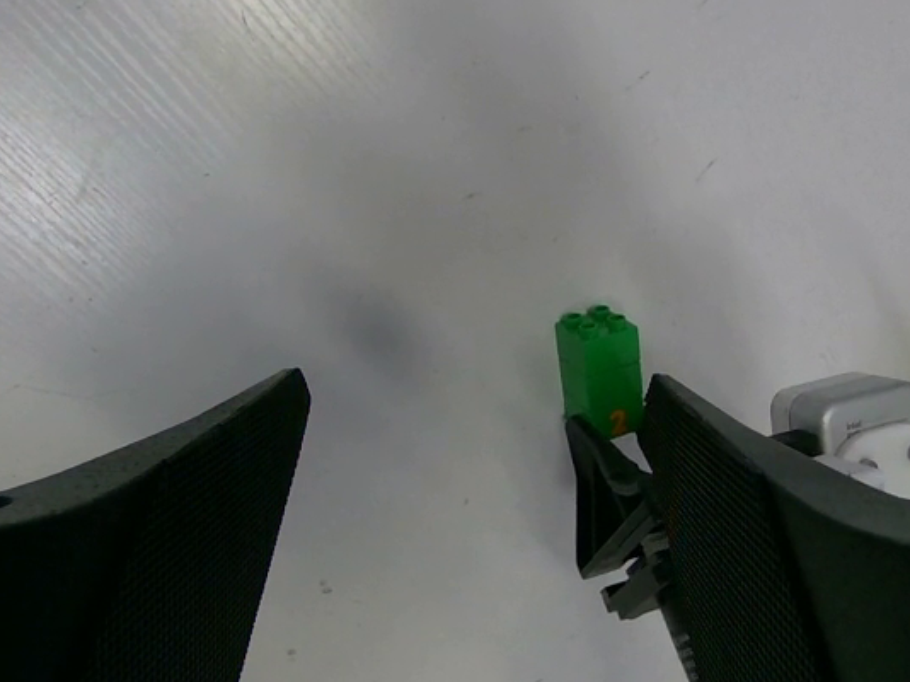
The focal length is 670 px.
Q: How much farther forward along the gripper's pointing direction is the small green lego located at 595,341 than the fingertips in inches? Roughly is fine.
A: About 4 inches along the axis.
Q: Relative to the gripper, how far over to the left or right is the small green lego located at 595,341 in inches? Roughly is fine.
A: That's 2 inches to the right.
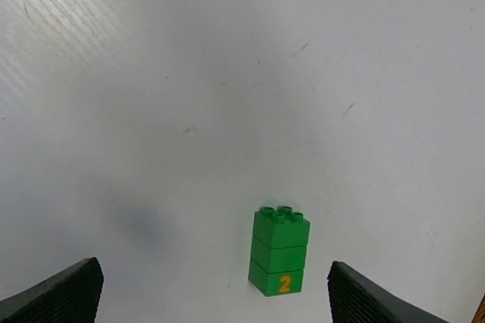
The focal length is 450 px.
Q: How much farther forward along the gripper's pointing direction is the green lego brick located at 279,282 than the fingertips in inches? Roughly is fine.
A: About 4 inches along the axis.
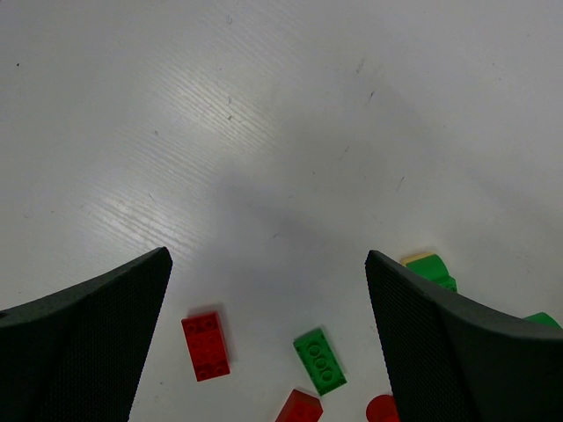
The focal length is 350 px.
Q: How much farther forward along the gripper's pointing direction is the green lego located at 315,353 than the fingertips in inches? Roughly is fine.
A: About 1 inch along the axis.
